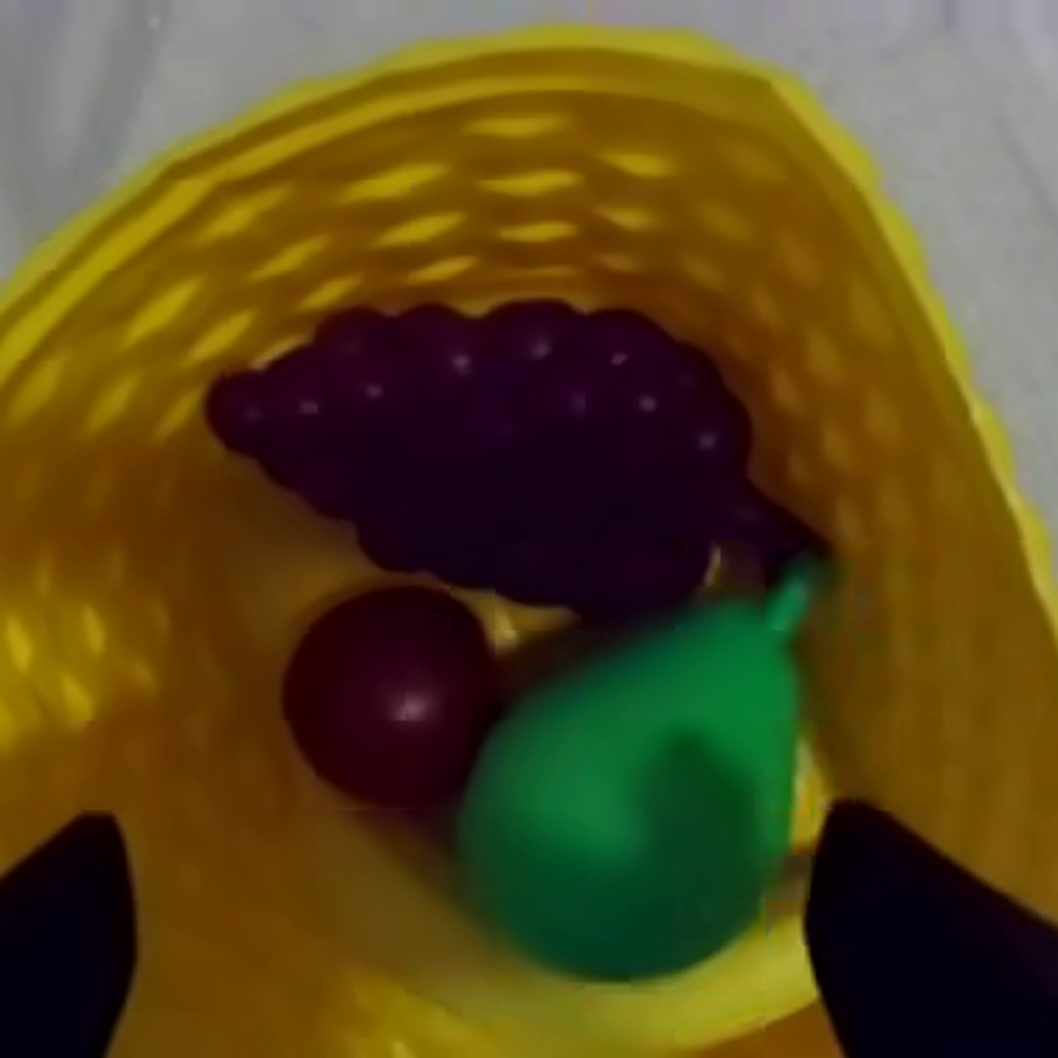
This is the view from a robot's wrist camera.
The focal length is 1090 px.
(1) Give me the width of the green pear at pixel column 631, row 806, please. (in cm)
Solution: It measures about 6.6 cm.
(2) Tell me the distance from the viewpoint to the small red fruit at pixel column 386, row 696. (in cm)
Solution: 22.7 cm or so.
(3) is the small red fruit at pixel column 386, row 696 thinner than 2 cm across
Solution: no
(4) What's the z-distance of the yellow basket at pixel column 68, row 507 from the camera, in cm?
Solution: Around 21.5 cm.
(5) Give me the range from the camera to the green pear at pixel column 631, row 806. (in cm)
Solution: 20.8 cm or so.
